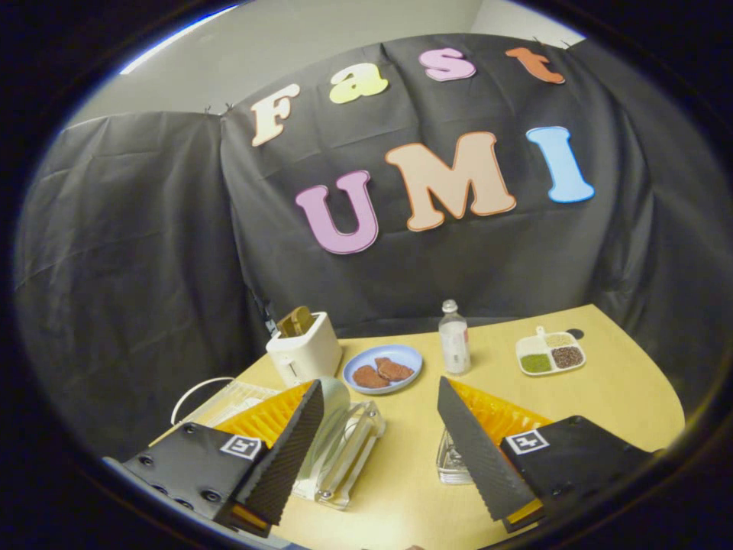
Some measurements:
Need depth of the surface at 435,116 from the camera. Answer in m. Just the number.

0.65

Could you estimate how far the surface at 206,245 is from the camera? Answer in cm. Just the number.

94

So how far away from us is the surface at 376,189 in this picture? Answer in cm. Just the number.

81

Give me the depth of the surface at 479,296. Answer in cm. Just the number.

79

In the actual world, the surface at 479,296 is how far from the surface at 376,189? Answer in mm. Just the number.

548

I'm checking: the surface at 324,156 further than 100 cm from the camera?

nope

